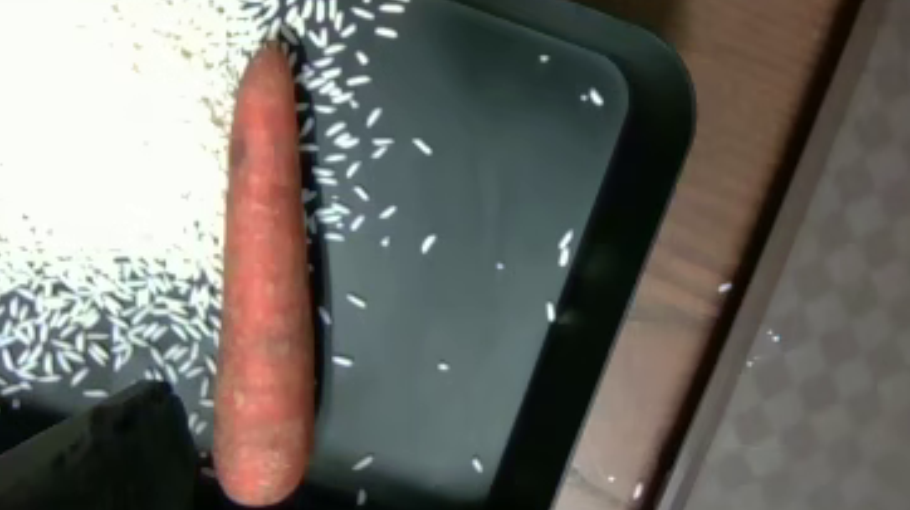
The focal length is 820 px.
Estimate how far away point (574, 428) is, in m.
0.238
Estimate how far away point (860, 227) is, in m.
0.269
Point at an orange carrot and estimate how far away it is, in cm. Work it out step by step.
Position in the image: (267, 330)
Endpoints: (263, 48), (263, 503)
Apparent span = 503 - 48 = 455 px
Real span ≈ 12.9 cm
Depth = focal length * real span / apparent span = 820 * 12.9 / 455 = 23.2 cm
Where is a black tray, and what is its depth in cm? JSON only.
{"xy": [551, 167], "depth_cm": 25.5}
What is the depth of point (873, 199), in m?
0.268
